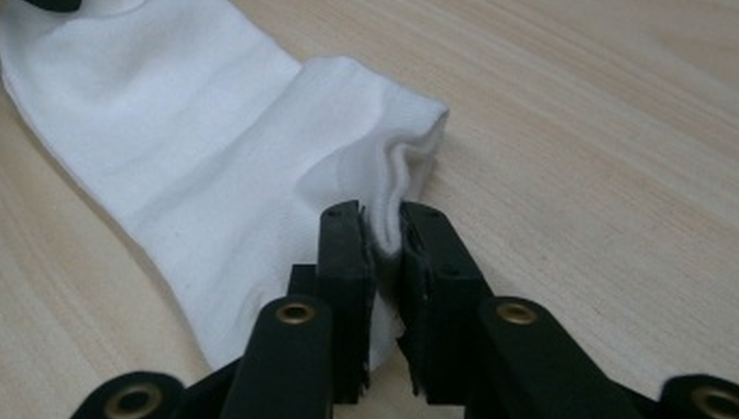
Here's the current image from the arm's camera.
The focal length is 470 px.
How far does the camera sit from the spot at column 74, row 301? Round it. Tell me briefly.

The estimated depth of the spot at column 74, row 301 from the camera is 13 cm.

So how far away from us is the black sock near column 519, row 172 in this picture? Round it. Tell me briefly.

I can't answer that: there isn't a black sock in the photo.

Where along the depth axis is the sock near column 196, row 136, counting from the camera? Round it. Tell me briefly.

From the lens, the sock near column 196, row 136 is about 15 cm away.

